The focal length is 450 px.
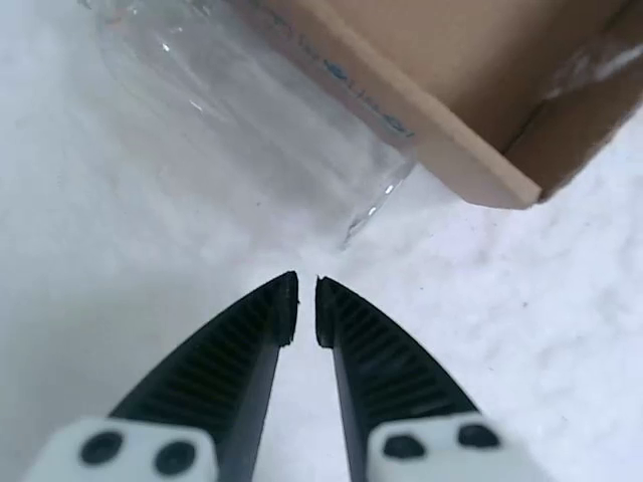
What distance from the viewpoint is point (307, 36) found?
0.423ft

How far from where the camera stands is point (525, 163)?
14.3 centimetres

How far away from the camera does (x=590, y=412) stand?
0.17m

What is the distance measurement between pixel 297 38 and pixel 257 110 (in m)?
0.04

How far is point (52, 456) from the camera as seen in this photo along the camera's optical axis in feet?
0.23

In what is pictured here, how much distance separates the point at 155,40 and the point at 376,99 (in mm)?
89

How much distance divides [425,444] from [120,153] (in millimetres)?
147

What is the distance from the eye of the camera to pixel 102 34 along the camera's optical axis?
0.17m

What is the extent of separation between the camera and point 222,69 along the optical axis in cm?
16.6

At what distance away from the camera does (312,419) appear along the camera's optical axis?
173 millimetres

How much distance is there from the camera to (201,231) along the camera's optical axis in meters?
0.17

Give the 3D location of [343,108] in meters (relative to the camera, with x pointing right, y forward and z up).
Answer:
(0.004, 0.167, 0.049)

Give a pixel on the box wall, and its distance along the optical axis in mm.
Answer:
(403, 122), 133 mm

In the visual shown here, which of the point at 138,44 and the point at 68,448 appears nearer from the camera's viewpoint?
the point at 68,448

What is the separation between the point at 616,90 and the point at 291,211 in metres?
0.11

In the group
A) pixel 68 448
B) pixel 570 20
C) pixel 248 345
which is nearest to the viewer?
pixel 68 448

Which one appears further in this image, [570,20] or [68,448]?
[570,20]

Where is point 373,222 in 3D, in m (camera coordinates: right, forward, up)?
(0.016, 0.170, 0.007)
